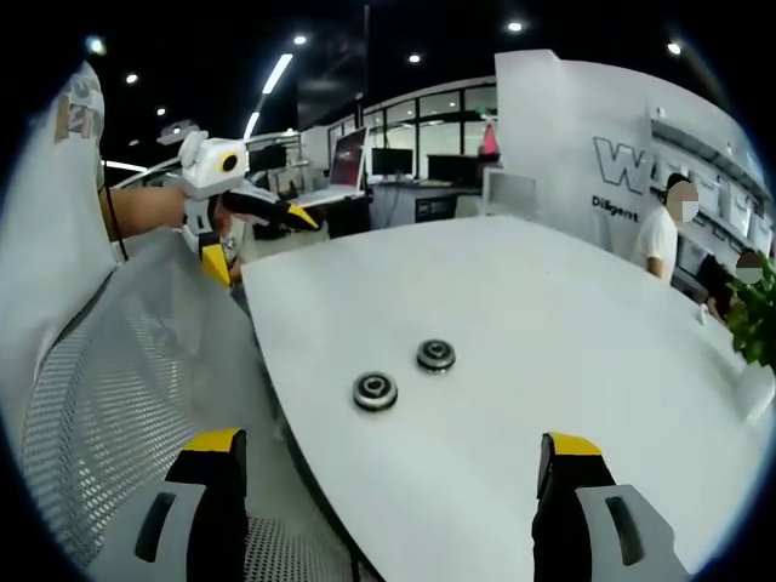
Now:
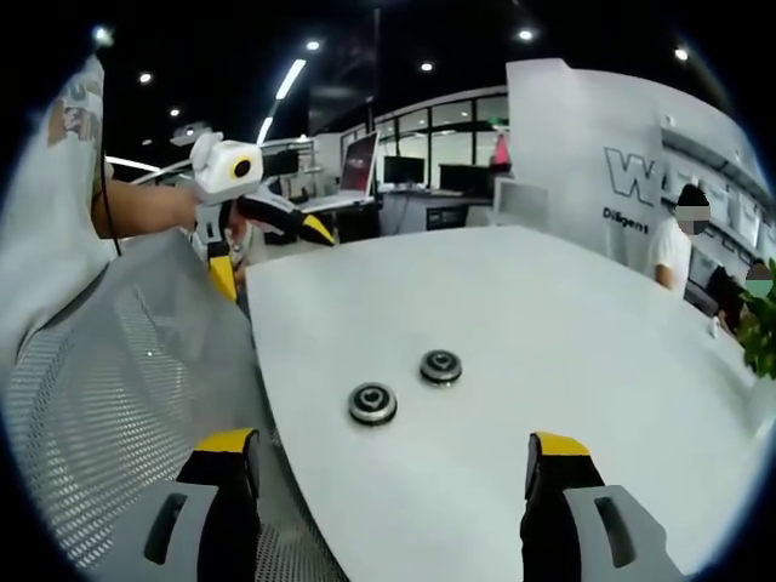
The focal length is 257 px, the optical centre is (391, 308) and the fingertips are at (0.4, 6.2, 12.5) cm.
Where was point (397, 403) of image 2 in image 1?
[397, 390]
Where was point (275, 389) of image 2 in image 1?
[282, 382]
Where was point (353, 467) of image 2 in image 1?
[361, 451]
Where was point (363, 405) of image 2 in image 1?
[366, 393]
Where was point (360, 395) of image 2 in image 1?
[364, 384]
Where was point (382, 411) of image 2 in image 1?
[384, 398]
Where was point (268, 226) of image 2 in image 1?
[254, 217]
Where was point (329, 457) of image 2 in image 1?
[338, 443]
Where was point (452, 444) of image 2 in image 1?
[451, 427]
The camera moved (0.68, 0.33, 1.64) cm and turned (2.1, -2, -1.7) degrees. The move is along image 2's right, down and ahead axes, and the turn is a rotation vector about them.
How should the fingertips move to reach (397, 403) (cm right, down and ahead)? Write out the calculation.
In image 1: (397, 390)
Lens distortion: small
Without the rotation = (397, 390) rotated by (-2.1, 2, 1.7) degrees = (404, 401)
Shift in x = 404 − 397 = 7 px, too small to triangulate
Estimated depth ≈ 21.7 cm
Right of the camera ≈ 0.5 cm
Down from the camera ≈ 8.4 cm
Offset = (right, down, depth) − fingertips = (0.5, 8.4, 21.7) − (0.4, 6.2, 12.5) = (0.1, 2.2, 9.2) cm
Between the fingers? no
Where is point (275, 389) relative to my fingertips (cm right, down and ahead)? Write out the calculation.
In image 1: (282, 382)
Lens distortion: too large to triangulate
Estimated depth ≈ 23.8 cm
Right of the camera ≈ -12.0 cm
Down from the camera ≈ 8.5 cm
Offset = (right, down, depth) − fingertips = (-12.0, 8.5, 23.8) − (0.4, 6.2, 12.5) = (-12.4, 2.3, 11.3) cm
Between the fingers? no
